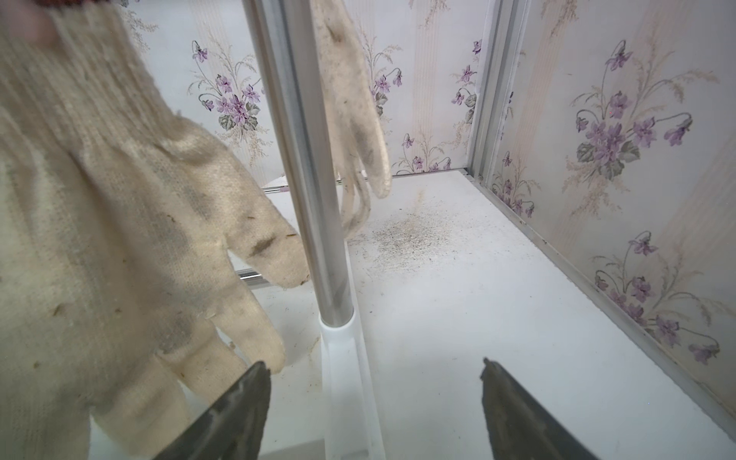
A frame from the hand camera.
Of the beige glove near (131, 222) and the point at (575, 69), is the latter farther from the camera?
Answer:
Yes.
How far away from the viewer does the point at (438, 260) sit?
Answer:
30.1 cm.
Tell me the distance from the viewpoint to the point at (187, 199).
Answer:
11.6 cm.
Of the point at (419, 69) and the point at (256, 434), which has the smaller depth?
Answer:
The point at (256, 434).
Is the point at (383, 403) out past 8 cm from the camera?
Answer:
Yes.
Between the beige glove near (131, 222) and the point at (81, 244), what's the distance?
Answer:
1.8 cm.
